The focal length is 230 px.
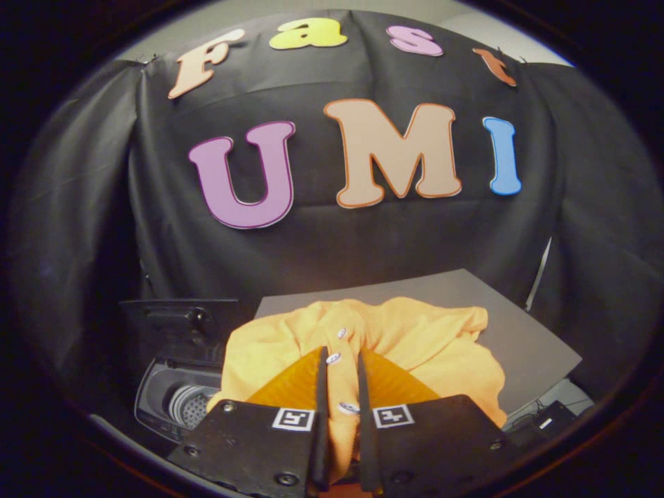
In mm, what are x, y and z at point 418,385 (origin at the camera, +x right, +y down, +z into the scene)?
(40, 74, 83)

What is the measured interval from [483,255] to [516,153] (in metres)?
0.40

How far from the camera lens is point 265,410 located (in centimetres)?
6.0

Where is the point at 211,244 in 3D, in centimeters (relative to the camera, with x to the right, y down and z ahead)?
(-35.5, -1.8, 60.5)

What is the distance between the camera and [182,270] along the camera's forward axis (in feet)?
2.02

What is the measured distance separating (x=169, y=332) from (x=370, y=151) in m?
0.64

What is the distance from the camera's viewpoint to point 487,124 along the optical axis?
0.43 m

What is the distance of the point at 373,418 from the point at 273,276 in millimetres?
604

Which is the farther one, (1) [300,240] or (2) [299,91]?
(1) [300,240]

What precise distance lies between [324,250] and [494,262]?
0.54 metres

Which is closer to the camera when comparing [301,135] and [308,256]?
[301,135]

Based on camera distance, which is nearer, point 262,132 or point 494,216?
point 262,132

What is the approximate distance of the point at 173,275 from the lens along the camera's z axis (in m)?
0.60

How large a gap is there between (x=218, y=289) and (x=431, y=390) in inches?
27.85

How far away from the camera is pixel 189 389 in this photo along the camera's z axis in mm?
374

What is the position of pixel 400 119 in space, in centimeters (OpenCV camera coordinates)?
(14.9, -34.3, 42.2)

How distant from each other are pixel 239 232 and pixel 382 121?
48.5cm

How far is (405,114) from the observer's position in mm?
416

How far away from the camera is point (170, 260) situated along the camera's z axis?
22.99 inches

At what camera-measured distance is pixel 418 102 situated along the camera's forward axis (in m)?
0.40

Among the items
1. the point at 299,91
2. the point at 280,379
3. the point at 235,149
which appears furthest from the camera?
the point at 235,149

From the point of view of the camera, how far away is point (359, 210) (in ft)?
1.76

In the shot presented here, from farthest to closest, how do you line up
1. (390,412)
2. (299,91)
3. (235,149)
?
(235,149), (299,91), (390,412)
